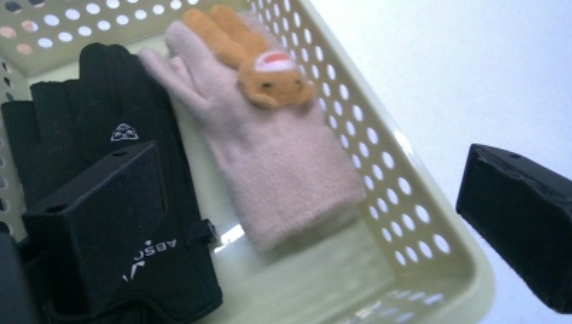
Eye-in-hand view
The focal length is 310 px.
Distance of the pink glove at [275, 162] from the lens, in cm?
18.0cm

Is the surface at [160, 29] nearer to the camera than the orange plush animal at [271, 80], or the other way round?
the orange plush animal at [271, 80]

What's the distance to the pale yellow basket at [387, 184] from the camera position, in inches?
6.6in

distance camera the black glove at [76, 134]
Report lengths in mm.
192mm

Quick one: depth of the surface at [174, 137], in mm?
209mm

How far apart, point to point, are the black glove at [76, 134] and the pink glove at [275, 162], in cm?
12.5cm

